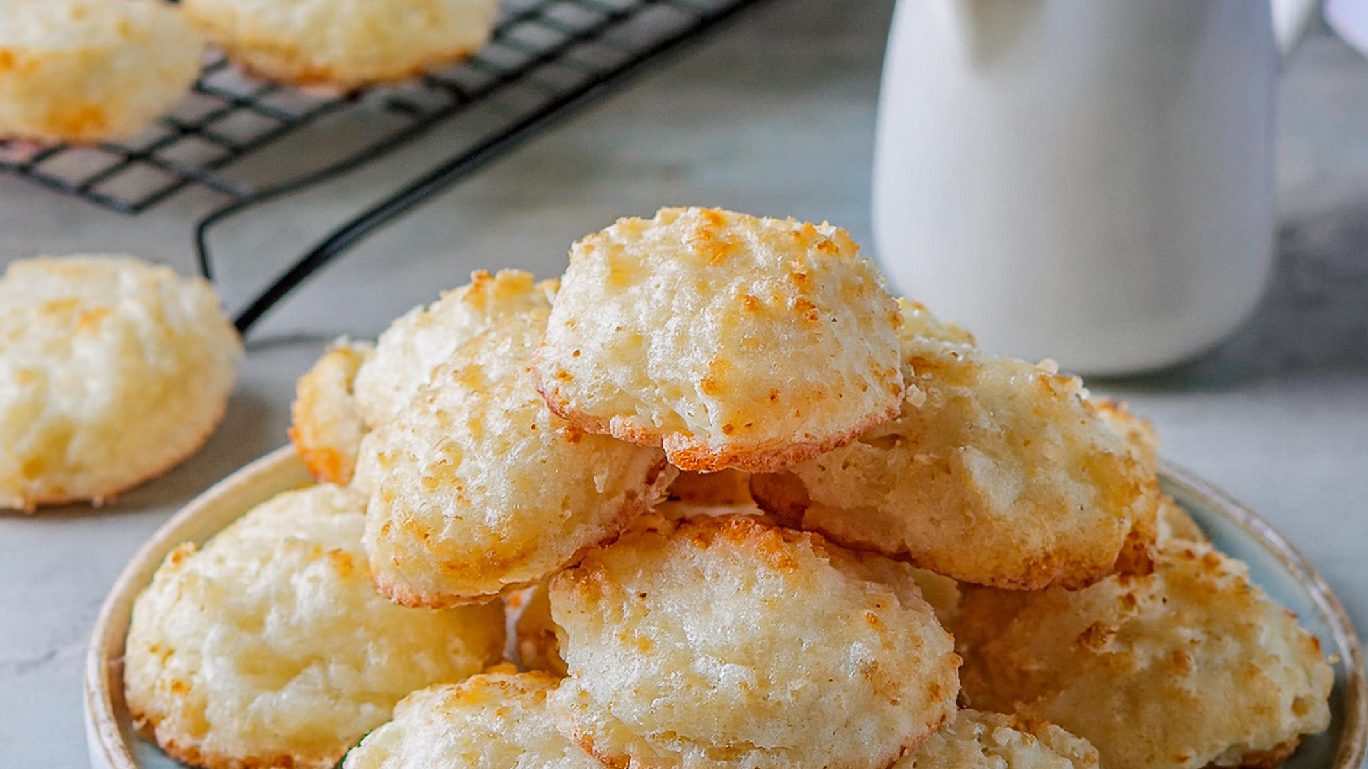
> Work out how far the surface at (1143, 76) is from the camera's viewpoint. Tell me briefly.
Depth: 36.5 centimeters.
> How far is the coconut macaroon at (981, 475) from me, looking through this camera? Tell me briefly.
25.8 centimeters from the camera.
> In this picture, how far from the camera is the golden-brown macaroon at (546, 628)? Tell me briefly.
Its depth is about 27.9 centimeters.
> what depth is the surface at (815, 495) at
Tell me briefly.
The camera is 25.9 centimeters from the surface at (815, 495).
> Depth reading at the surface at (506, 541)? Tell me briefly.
Its depth is about 25.0 centimeters.
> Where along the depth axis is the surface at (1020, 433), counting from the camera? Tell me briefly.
It's 26.4 centimeters away.
